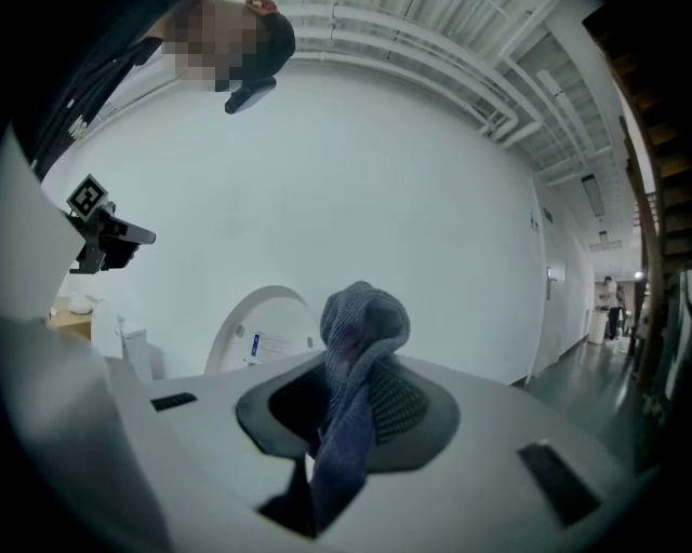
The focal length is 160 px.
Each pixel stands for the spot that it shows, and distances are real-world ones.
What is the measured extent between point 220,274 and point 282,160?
1.844 ft

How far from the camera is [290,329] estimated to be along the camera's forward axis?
1.733 ft

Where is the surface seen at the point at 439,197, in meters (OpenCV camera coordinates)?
(0.464, -0.397, 0.749)

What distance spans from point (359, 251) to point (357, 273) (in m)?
0.092

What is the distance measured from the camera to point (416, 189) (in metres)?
0.726

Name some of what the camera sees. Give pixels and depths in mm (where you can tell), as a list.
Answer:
- lid [264, 325]: 517 mm
- cloth [363, 325]

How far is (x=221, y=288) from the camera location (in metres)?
0.529

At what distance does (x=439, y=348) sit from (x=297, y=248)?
30.67 inches

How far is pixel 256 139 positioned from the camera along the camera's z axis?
0.606 meters

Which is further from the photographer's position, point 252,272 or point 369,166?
point 369,166

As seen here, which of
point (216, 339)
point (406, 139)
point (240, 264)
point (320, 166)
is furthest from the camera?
point (406, 139)

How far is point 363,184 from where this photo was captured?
678mm

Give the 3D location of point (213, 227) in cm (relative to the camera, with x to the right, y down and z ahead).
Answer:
(-57.3, -19.1, 55.3)

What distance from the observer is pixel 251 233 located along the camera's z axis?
577mm

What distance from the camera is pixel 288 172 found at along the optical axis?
62.4 cm

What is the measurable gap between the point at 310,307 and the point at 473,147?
1.528 m

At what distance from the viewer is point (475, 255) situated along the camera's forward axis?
767 mm

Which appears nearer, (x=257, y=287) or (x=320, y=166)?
(x=257, y=287)
